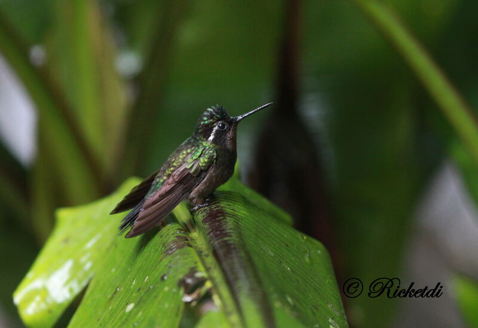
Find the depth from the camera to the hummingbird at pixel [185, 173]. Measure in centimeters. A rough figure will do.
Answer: 36
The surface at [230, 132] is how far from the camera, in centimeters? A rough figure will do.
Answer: 38
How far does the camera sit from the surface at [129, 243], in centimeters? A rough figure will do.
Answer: 36
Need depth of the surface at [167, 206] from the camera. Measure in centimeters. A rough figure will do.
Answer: 34
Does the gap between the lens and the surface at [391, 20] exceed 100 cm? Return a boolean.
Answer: false
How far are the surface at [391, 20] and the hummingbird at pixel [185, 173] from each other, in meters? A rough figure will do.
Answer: 0.17
